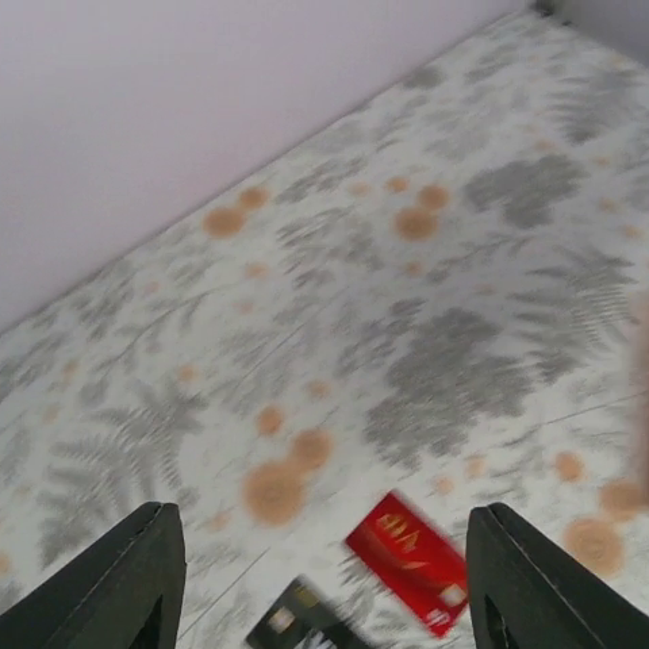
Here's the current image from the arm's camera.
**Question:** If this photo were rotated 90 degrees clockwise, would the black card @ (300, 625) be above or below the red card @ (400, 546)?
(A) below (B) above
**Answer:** B

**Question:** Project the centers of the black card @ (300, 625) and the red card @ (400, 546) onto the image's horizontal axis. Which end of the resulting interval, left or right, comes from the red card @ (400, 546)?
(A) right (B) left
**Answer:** A

